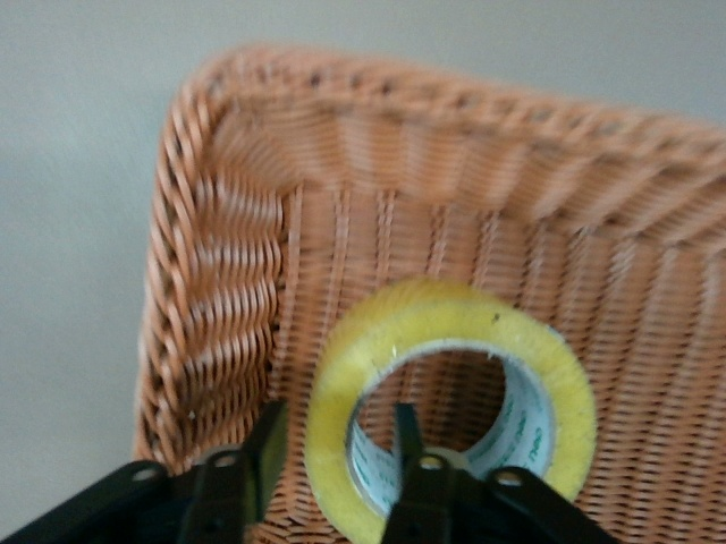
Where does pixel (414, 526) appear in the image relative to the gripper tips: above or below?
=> below
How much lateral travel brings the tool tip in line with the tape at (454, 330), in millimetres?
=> right: 41 mm
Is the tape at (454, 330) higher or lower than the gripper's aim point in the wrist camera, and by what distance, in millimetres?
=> up: 44 mm
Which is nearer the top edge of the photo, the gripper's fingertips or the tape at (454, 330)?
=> the tape at (454, 330)
